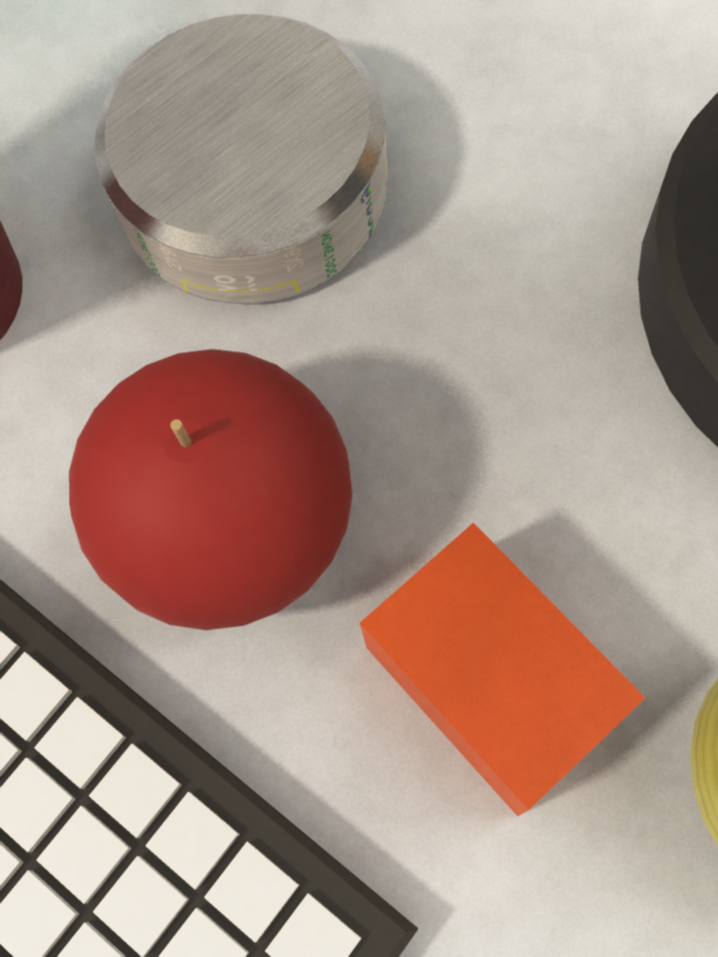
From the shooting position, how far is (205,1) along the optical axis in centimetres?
37.3

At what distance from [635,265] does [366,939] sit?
0.672 ft

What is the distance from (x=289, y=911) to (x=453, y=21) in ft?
0.92

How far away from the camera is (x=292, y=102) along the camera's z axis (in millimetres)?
313

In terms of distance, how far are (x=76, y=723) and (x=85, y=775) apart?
1.3 cm

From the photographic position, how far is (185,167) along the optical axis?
1.010ft

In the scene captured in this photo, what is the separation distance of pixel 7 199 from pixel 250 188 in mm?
95

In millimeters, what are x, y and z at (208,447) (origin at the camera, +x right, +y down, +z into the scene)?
(-34, -7, 245)

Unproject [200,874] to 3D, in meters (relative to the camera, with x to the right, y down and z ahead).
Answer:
(-0.038, 0.095, 0.261)

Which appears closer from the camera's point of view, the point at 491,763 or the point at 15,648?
the point at 491,763

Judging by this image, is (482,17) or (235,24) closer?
(235,24)

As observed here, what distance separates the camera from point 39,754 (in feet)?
0.90

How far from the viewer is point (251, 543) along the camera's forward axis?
247 mm

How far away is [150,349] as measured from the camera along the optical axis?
0.33 meters

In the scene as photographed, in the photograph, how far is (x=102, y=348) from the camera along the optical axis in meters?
0.33

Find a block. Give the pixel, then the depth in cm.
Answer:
(498, 668), 25.8 cm

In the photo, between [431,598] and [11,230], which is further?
[11,230]

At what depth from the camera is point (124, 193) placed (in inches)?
12.07
